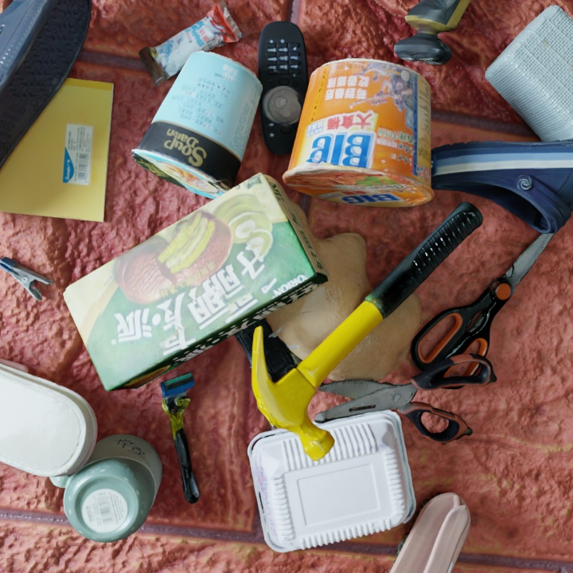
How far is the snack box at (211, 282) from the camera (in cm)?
71.5
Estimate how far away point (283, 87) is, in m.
0.75
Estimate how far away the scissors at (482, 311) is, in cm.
81.5
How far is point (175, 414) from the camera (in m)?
0.77
